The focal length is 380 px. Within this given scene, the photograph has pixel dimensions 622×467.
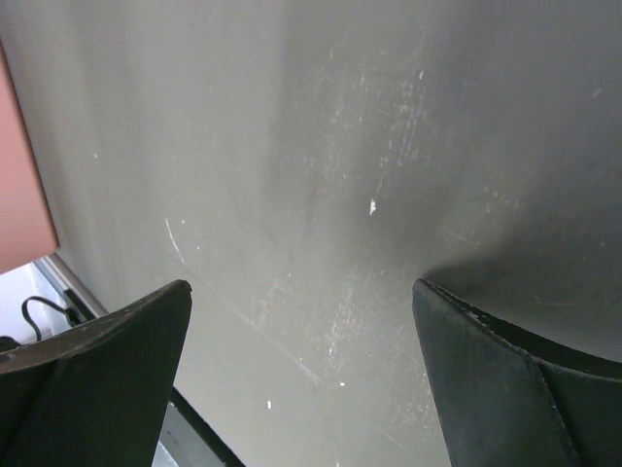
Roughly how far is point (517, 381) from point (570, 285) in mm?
55

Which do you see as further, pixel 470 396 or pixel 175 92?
pixel 175 92

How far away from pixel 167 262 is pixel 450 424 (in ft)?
0.814

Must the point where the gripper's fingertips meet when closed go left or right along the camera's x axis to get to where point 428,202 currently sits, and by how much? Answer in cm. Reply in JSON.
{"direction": "right", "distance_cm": 4.6}

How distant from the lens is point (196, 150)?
22.1 cm

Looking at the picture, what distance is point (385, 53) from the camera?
12.8cm

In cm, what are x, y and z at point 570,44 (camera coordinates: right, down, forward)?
(6.6, -4.9, 9.5)

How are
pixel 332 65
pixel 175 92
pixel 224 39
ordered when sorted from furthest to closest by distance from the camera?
pixel 175 92 > pixel 224 39 > pixel 332 65

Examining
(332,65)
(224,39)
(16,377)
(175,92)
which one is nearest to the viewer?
(16,377)

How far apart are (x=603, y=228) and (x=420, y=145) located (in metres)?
0.059

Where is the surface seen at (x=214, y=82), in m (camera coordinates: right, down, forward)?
(-0.048, -0.077, 0.190)

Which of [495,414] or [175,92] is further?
[175,92]

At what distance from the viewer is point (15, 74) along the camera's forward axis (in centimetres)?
39.2

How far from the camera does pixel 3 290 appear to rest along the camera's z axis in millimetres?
704

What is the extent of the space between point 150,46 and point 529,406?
0.793 ft

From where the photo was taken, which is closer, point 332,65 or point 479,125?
point 479,125

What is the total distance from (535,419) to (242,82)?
168 mm

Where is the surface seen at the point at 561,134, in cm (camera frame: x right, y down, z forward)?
(6.9, -2.8, 10.3)

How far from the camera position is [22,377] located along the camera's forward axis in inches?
2.41

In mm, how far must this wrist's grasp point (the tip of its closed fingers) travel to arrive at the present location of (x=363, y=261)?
33

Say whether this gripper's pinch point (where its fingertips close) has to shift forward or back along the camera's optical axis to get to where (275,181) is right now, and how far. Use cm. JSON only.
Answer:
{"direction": "forward", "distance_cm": 3.7}

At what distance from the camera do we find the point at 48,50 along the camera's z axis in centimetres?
31.4

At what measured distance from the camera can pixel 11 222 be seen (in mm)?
456

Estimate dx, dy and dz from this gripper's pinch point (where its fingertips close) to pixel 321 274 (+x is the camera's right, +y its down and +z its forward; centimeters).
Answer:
(0.9, -0.1, 3.8)

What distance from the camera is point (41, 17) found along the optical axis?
30.1cm

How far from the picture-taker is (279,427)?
27.5 cm

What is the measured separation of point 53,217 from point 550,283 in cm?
55.5
